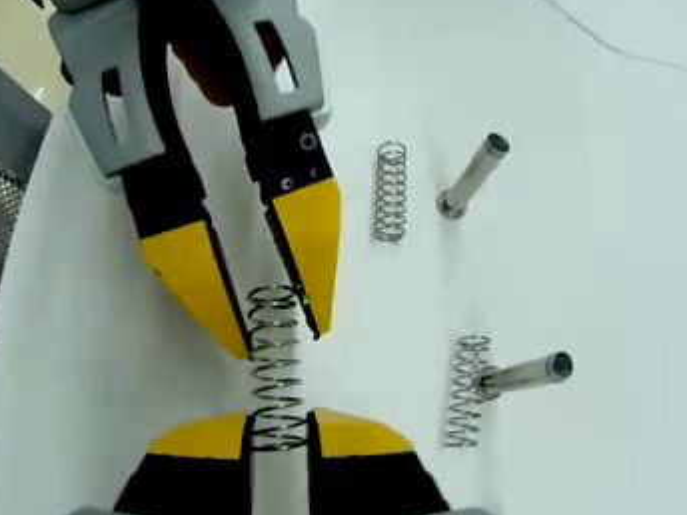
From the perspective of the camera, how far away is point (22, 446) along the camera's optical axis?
0.456ft

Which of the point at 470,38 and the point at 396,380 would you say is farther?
the point at 470,38

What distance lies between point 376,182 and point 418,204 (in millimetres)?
25

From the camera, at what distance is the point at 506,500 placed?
17.0 centimetres

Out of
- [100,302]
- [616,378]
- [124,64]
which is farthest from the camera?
[616,378]

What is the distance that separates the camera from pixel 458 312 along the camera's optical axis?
0.660ft

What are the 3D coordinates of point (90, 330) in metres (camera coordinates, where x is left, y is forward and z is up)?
(0.113, 0.166, -0.036)

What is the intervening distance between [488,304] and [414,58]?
0.170m

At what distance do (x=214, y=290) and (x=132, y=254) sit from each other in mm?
91

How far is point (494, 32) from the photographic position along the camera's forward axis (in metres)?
0.295

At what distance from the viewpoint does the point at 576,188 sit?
0.246 m

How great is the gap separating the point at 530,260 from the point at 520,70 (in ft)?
0.518

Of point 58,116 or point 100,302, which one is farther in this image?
point 58,116

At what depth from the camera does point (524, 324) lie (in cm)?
20.5

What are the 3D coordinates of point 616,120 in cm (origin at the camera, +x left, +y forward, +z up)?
(-23.2, 28.5, 10.4)

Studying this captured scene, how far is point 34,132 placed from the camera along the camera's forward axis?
19.7cm

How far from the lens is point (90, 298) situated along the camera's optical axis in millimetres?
171
